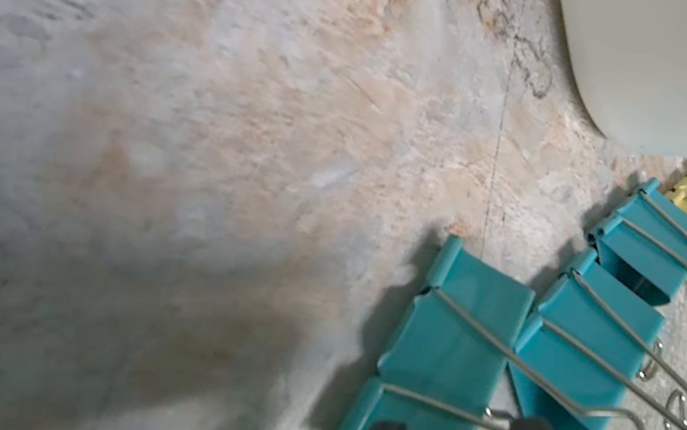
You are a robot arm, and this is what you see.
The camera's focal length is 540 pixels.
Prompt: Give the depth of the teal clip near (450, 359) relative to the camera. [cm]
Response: Roughly 12.2 centimetres.

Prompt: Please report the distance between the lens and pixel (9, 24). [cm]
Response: Roughly 8.7 centimetres.

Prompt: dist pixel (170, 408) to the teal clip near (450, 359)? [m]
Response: Roughly 0.055 metres.

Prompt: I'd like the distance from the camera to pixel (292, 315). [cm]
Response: Roughly 11.4 centimetres.

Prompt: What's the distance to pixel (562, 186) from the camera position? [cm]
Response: Roughly 16.9 centimetres.

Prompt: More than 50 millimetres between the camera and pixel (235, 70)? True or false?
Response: True.

